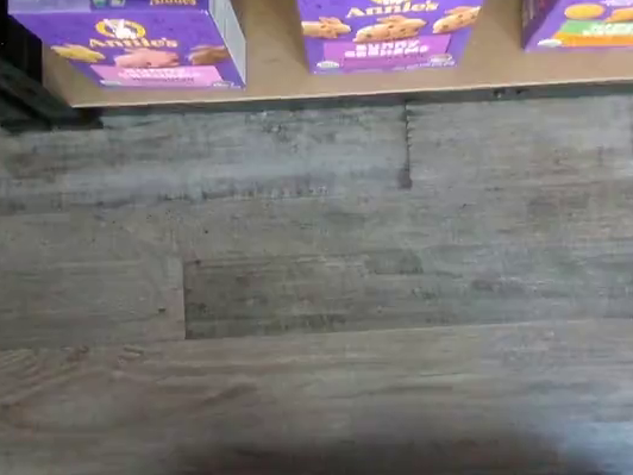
Where along the depth axis is the spot at pixel (91, 367), counting from the camera?
Options: 24.8cm | 73.8cm | 42.8cm | 127.5cm
73.8cm
depth from camera for the spot at pixel (156, 81)
Options: 41.9cm | 65.3cm | 26.9cm | 17.2cm
65.3cm
what is distance of the spot at pixel (526, 262) to the camera
Options: 233.2cm | 417.9cm | 130.1cm | 72.6cm
72.6cm
What is the distance between the camera and the spot at pixel (388, 92)?
Options: 38.7cm | 123.0cm | 21.8cm | 69.0cm
69.0cm
Depth estimate for the spot at pixel (512, 473), please.
Options: 47.3cm | 104.4cm | 70.3cm | 155.1cm
70.3cm
